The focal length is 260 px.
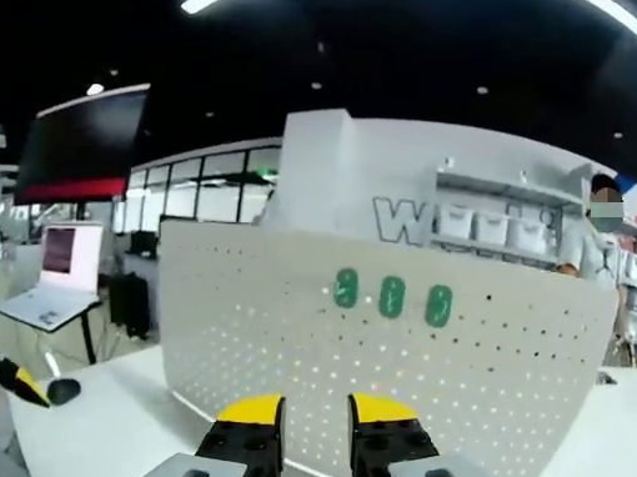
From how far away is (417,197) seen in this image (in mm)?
2607

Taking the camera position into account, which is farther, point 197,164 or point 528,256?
point 197,164

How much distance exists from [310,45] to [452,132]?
168.9 cm

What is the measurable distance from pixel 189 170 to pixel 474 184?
4640 mm

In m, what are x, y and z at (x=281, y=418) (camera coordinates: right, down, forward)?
(-0.013, 0.064, 0.078)

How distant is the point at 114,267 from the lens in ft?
8.21

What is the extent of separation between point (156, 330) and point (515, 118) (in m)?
4.16

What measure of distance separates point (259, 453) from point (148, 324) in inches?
111.41

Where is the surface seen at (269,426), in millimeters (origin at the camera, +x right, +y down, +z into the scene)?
(-16, 61, 70)

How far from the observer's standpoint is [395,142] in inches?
106.52

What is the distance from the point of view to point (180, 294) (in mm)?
415

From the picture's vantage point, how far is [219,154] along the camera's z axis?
422.1cm

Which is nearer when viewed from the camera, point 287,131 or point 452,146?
point 452,146

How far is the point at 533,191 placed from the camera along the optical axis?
5.656 ft

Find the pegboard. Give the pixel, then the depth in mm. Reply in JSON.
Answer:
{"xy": [386, 350], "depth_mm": 268}

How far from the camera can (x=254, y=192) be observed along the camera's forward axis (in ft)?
12.77

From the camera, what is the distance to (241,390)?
1.160ft
